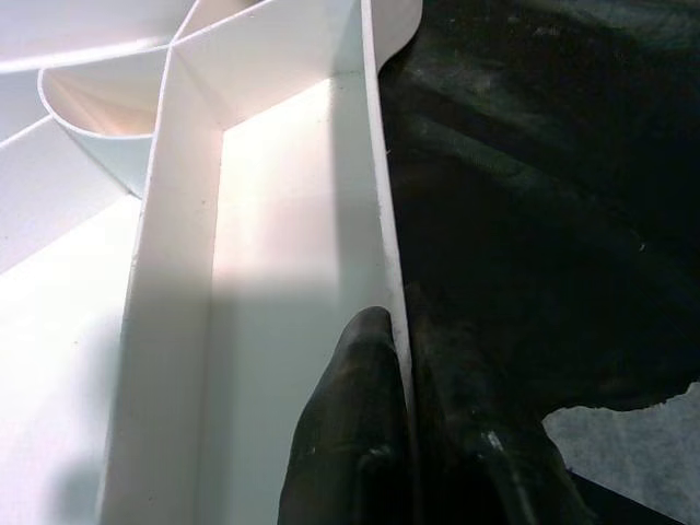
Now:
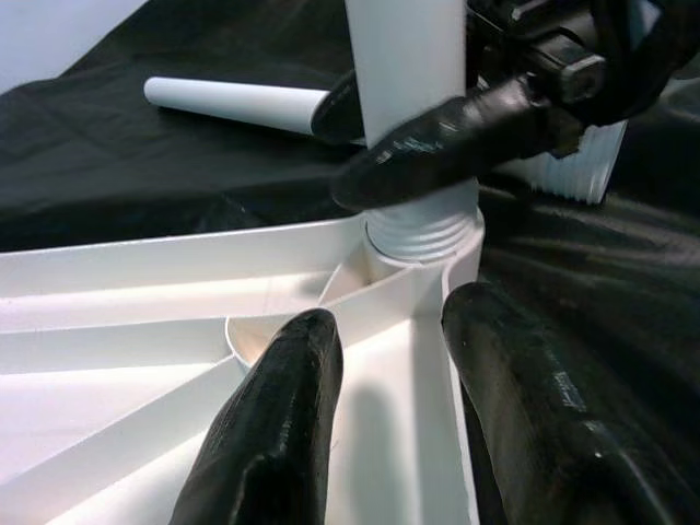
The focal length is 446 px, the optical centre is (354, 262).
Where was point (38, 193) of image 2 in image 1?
out of view
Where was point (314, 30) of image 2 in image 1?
out of view
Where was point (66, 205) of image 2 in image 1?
out of view
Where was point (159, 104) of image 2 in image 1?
out of view
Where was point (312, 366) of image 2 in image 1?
on the gripper
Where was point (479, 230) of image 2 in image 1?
out of view
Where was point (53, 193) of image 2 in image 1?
out of view
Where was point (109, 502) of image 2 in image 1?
out of view
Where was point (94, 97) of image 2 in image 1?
out of view
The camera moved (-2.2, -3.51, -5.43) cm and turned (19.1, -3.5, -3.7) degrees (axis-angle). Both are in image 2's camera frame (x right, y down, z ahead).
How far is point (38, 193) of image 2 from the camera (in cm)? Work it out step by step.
Same point in image 1: out of view, so can't triangulate
Depth by eye ≈ 31.5 cm
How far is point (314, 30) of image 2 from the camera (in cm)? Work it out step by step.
Same point in image 1: out of view, so can't triangulate
Depth by eye ≈ 42.9 cm
